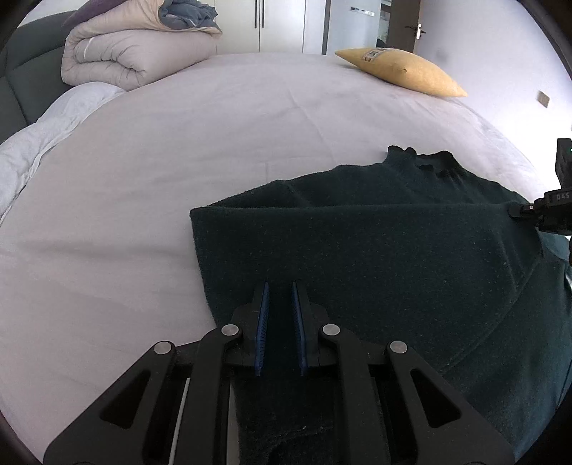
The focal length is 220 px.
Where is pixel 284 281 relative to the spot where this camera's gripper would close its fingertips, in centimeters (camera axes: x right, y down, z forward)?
(0.4, -0.2, 0.8)

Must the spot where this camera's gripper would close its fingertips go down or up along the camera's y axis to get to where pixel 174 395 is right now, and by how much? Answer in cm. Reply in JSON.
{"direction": "down", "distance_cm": 2.1}

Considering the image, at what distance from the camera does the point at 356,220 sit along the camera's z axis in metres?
0.166

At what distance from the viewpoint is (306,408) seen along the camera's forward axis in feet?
0.287

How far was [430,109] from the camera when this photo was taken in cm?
49.6

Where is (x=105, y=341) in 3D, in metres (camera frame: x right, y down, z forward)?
(-0.145, 0.094, 0.123)

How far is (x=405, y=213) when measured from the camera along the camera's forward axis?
6.85 inches

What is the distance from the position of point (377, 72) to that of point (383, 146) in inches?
22.81

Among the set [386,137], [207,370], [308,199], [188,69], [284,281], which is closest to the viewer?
[207,370]

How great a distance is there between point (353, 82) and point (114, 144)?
0.691m

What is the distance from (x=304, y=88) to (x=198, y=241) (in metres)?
0.517

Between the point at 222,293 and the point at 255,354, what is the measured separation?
0.077 m

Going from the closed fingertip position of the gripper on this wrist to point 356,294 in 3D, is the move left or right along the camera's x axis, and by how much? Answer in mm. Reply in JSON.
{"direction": "right", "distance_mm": 52}

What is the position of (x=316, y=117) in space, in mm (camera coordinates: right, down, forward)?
(68, -207, 366)

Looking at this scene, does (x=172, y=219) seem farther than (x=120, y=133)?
No

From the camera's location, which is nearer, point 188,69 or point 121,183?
point 121,183

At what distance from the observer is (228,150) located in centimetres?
28.8

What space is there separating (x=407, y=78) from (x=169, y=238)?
860mm

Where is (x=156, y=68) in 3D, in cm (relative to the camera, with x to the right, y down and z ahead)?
(-47.4, -62.0, 57.6)

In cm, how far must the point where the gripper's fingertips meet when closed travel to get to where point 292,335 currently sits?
3.1

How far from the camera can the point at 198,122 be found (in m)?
0.352

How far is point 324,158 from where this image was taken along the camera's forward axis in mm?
277

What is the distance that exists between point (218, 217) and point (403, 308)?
153 millimetres

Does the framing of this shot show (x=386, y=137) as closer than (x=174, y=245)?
No

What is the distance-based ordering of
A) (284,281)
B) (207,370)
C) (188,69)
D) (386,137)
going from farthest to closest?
(188,69)
(386,137)
(284,281)
(207,370)

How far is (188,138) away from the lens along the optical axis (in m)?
0.316

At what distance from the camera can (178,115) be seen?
0.381 meters
